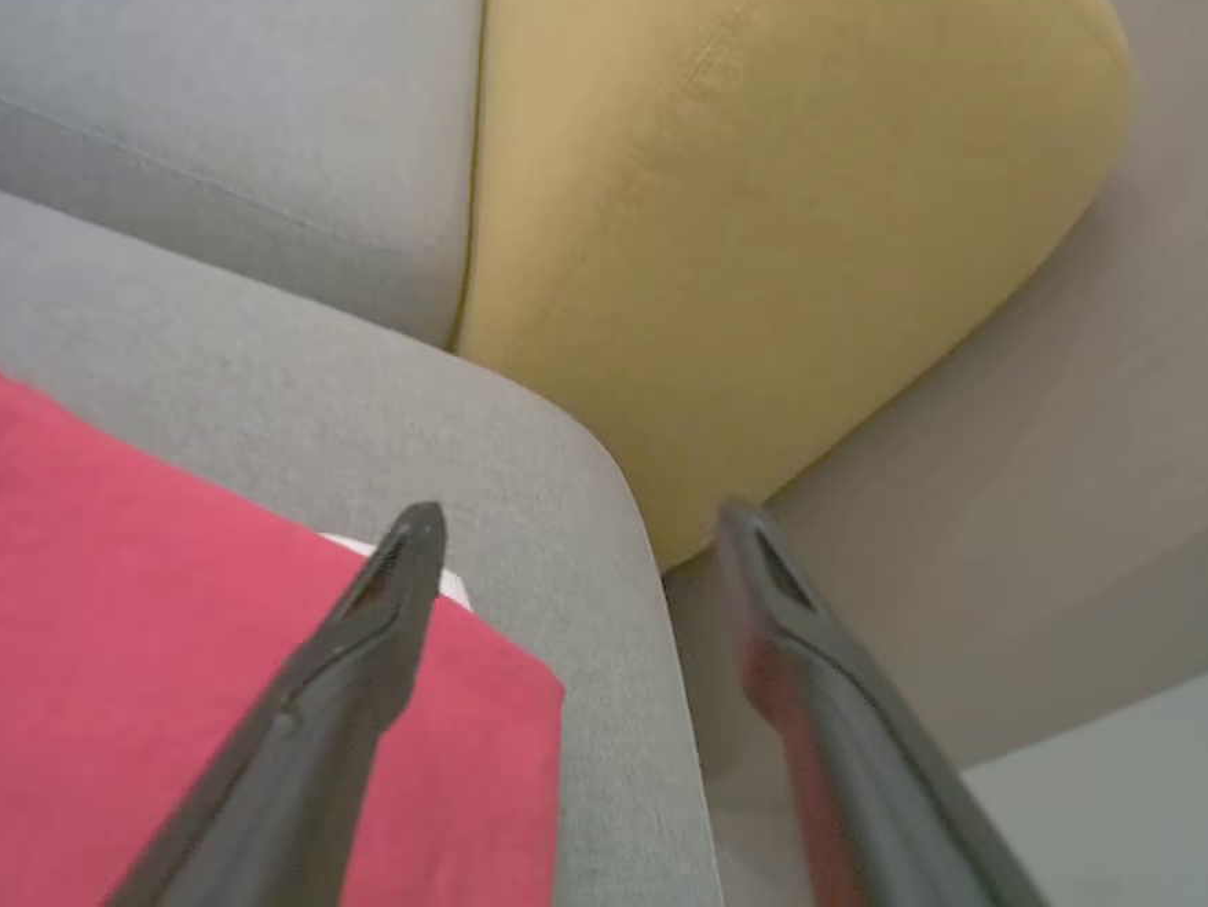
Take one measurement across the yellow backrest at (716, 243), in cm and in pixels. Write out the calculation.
Real span ≈ 39.2 cm
Opposite edges: (469, 243), (1058, 243)
Span in pixels = 1058 - 469 = 589 px
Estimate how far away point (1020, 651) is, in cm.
43.1
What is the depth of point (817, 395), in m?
0.489
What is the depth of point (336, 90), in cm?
49.4
